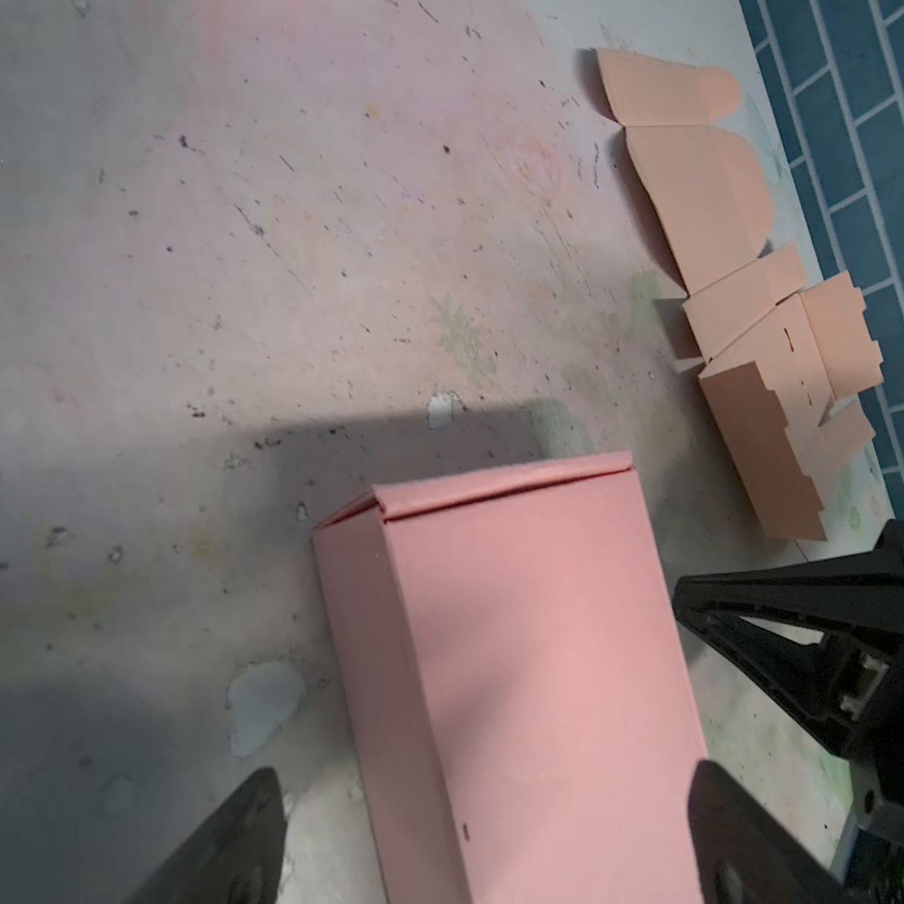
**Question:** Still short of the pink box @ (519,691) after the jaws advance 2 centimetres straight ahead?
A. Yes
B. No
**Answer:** A

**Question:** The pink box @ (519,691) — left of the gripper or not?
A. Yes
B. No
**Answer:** B

